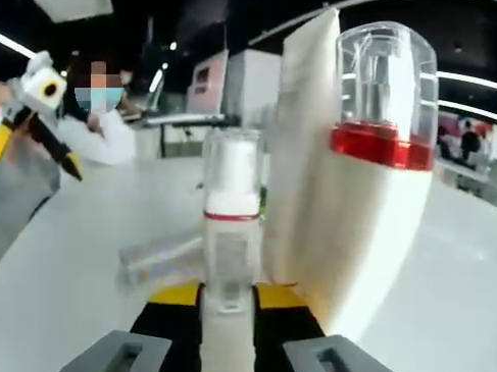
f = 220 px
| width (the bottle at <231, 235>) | 2.5 centimetres |
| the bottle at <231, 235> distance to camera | 9.9 centimetres |
